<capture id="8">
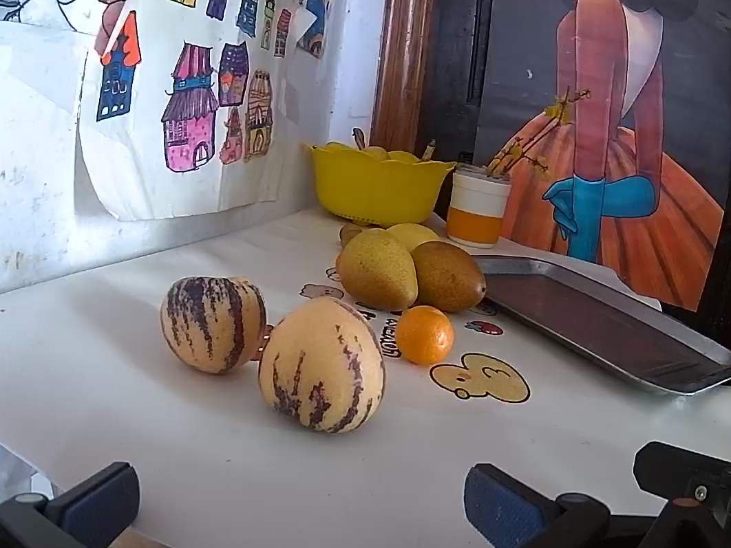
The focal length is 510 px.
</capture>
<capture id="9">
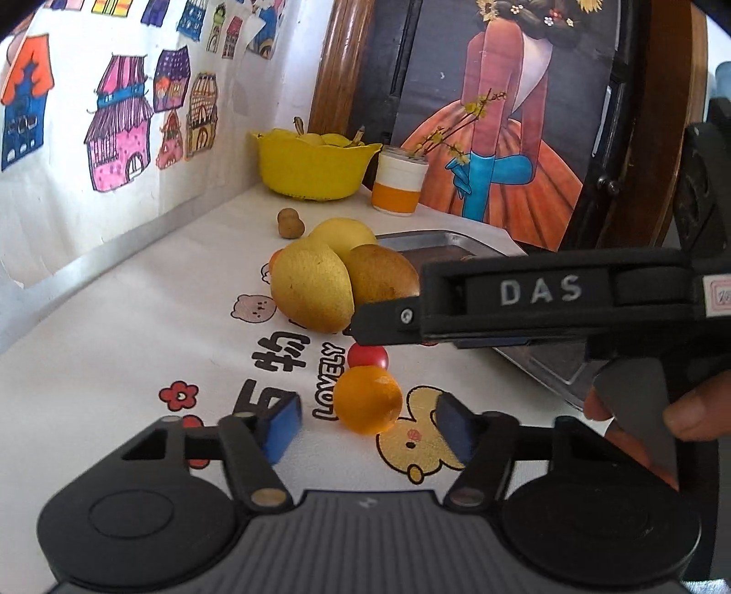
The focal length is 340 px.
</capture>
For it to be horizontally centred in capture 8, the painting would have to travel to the left.
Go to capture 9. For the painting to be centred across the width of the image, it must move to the left.
